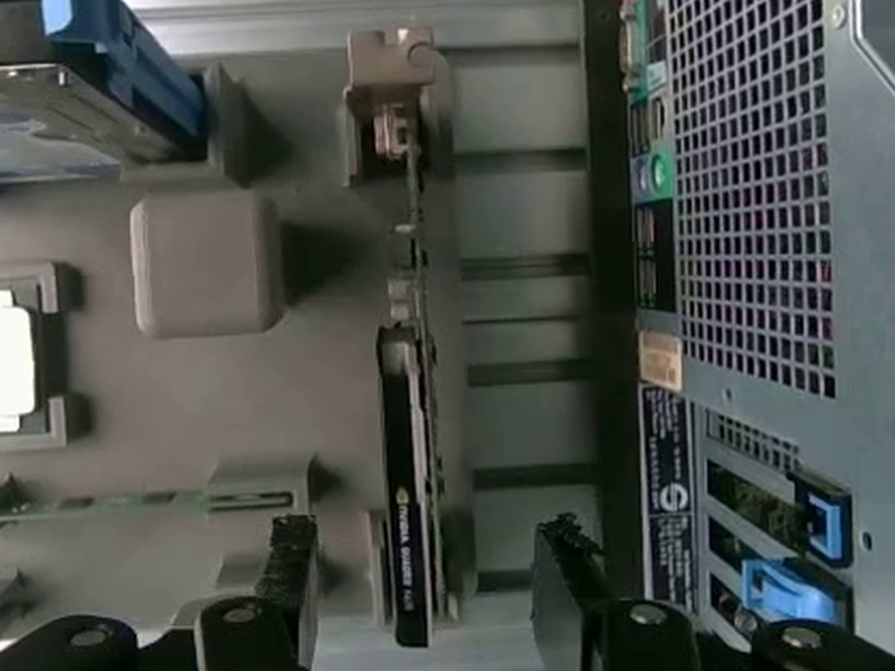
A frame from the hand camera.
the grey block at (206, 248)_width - 0.03 m.
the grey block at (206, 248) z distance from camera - 0.17 m.
